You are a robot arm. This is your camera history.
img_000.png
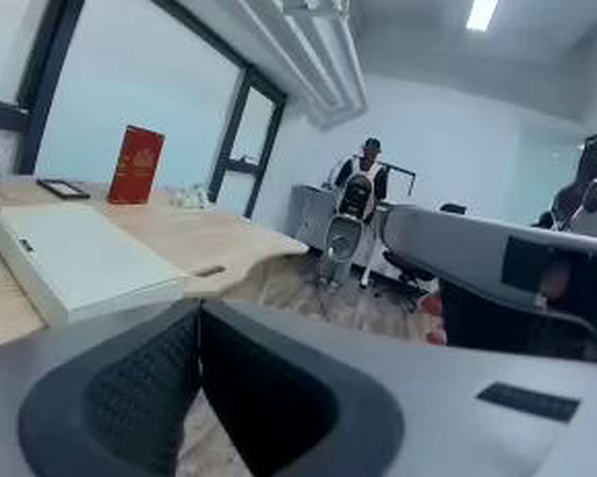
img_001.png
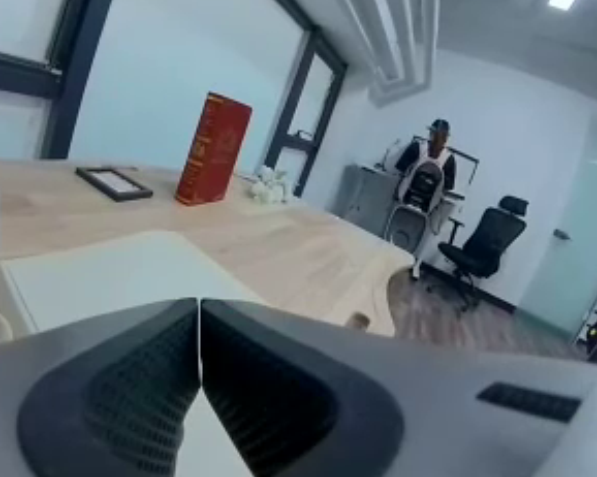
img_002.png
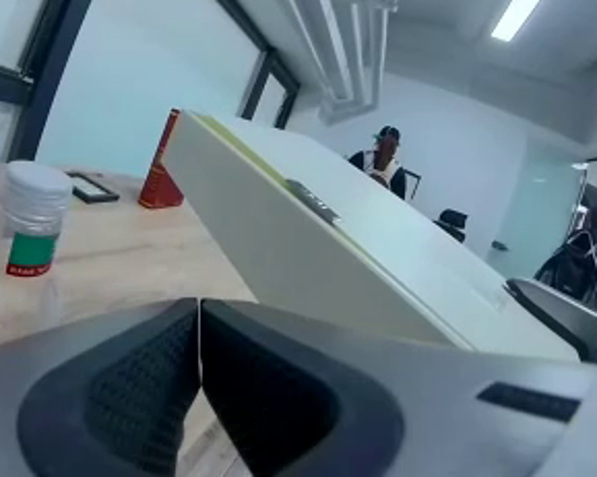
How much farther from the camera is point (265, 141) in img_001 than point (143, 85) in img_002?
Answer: 3.2 ft
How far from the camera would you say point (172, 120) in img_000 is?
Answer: 5.8 ft
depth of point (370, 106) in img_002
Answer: 12.2 ft
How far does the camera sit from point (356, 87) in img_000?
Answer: 10.0 ft
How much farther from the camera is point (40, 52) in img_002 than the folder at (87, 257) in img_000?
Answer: 0.7 ft
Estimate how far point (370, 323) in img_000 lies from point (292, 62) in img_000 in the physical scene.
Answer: 7.5 ft
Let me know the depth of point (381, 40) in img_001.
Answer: 7.6 ft
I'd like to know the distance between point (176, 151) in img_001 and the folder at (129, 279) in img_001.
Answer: 4.2 ft
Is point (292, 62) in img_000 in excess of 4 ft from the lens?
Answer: yes
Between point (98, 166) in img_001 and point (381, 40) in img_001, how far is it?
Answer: 8.3 ft
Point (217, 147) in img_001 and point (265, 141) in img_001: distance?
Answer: 5.1 ft
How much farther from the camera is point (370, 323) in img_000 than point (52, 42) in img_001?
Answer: 7.1 ft
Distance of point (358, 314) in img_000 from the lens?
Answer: 9.4 ft
